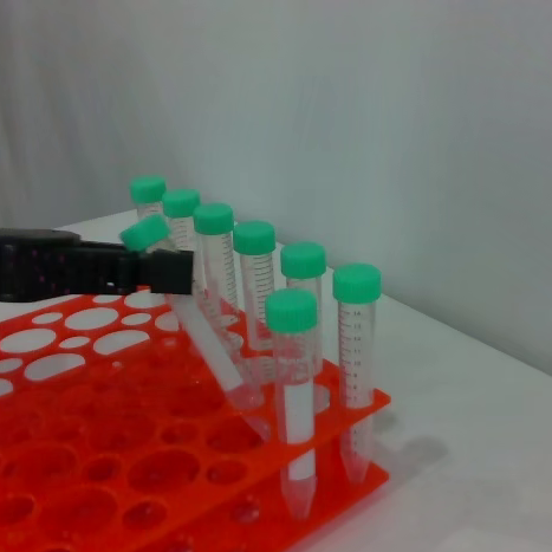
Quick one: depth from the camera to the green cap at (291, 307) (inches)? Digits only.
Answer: 11.0
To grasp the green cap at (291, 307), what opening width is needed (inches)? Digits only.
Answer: 0.8
